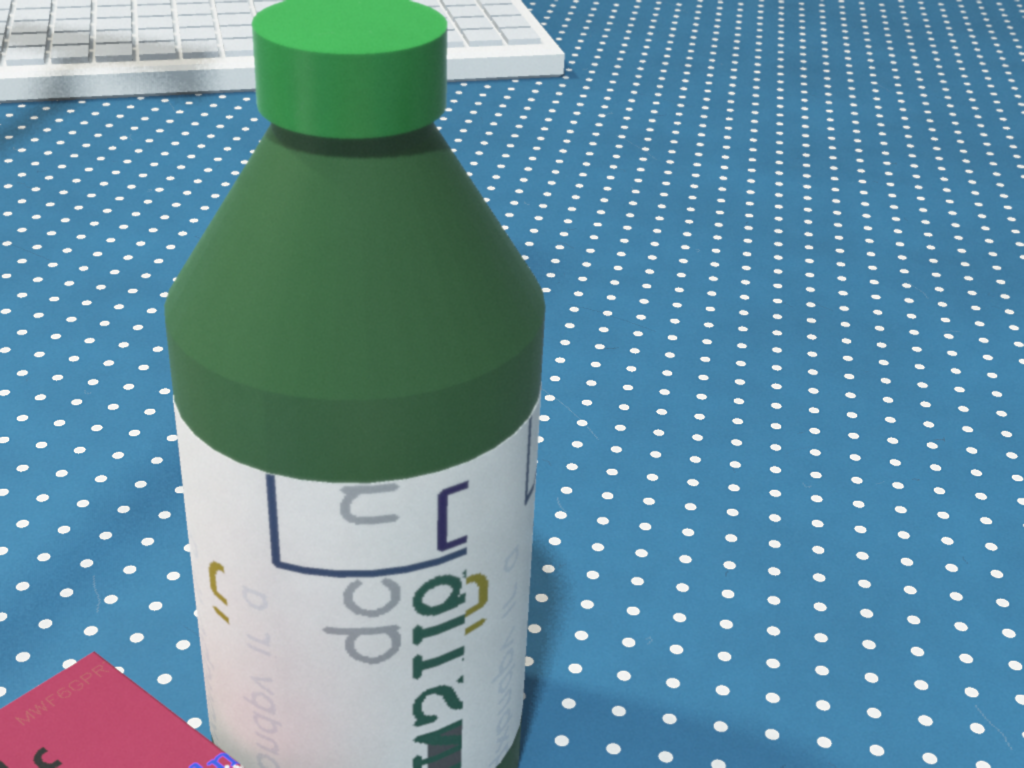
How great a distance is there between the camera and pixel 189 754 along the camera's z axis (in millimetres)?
258

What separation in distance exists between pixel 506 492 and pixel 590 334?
0.719 feet

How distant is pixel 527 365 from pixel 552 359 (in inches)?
8.20

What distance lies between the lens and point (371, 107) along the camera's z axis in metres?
0.20

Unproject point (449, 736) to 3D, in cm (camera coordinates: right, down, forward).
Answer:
(-1.2, 6.6, 25.5)

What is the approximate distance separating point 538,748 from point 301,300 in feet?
0.43

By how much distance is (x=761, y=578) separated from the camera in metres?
0.35

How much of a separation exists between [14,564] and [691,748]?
17.3 centimetres

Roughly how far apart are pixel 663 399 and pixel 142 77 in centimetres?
31.9

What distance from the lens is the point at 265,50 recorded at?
0.667 ft

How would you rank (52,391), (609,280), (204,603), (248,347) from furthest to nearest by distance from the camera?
1. (609,280)
2. (52,391)
3. (204,603)
4. (248,347)

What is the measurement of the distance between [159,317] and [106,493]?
9.6 centimetres

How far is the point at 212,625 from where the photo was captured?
250 mm

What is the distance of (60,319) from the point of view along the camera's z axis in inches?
17.52

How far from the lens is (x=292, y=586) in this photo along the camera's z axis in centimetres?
23.0

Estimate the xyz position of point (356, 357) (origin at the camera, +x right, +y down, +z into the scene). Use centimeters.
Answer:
(-2.4, -0.4, 20.9)

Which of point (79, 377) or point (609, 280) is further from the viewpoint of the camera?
point (609, 280)

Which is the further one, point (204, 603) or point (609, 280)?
point (609, 280)

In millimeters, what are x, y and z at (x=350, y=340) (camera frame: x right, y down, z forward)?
(-25, -7, 209)

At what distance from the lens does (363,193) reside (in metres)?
0.21

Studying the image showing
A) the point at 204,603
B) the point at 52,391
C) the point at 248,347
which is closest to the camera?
the point at 248,347

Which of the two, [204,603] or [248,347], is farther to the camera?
[204,603]

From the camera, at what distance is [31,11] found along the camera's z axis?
66.0cm
